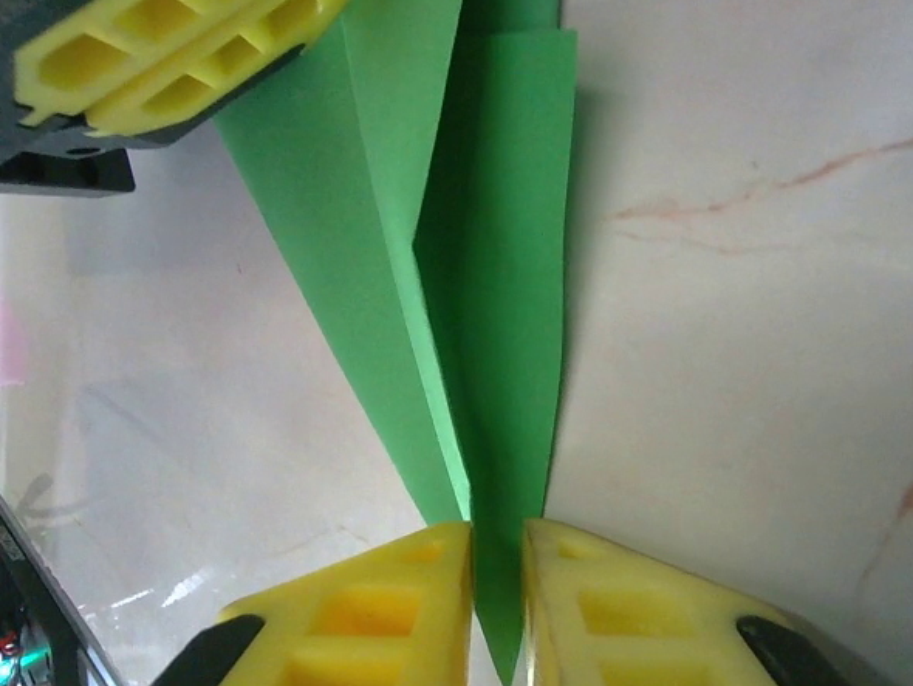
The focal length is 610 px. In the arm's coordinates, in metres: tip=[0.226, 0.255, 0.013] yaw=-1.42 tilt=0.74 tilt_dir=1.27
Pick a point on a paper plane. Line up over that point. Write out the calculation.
Paper plane: pixel (495, 273)
Spot straight below the gripper: (503, 550)
Gap right in the picture ≈ -0.002 m
Gap up in the picture ≈ 0.043 m
Picture right, in the arm's axes = (cos(yaw), sin(yaw)) = (cos(-1.42), sin(-1.42)) = (0.150, -0.989)
Picture up, in the arm's axes = (-sin(yaw), cos(yaw)) = (0.989, 0.150)
Move = gap right · picture right + gap up · picture up = -0.002 · (0.150, -0.989) + 0.043 · (0.989, 0.150) = (0.042, 0.008) m
New position = tip + move = (0.226, 0.255) + (0.042, 0.008) = (0.268, 0.263) m
Length of the move = √(0.042² + 0.008²) = 0.043 m
Lined up before moving (within 0.02 m)? 0.043 ≥ 0.02, so no
